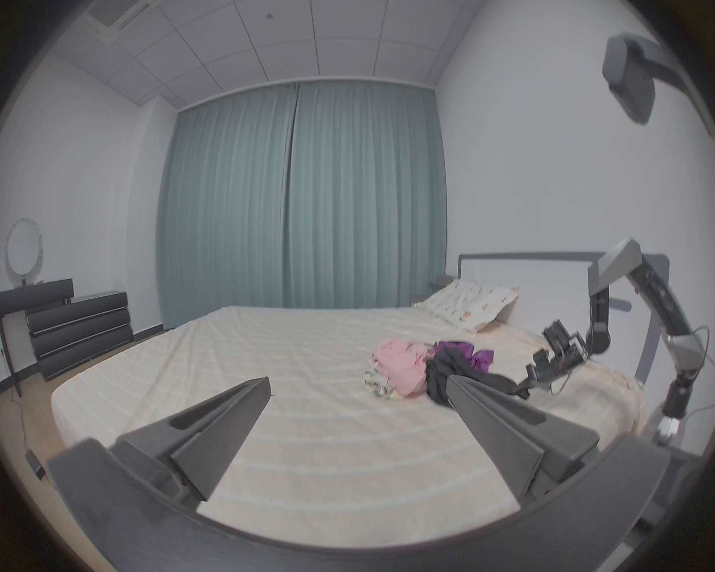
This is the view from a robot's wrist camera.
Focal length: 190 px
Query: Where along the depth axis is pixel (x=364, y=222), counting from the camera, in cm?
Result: Somewhere near 177.7 cm.
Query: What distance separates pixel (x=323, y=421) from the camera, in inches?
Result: Pixel (x=323, y=421) sits about 15.9 in away.
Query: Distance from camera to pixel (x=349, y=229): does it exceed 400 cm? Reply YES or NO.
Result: NO
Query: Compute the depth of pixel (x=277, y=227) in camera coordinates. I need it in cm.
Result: That's 173.4 cm.
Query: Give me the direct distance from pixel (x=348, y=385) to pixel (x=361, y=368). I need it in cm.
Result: ~11.1 cm
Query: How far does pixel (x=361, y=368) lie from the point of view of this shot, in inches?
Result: 25.9 in from the camera.
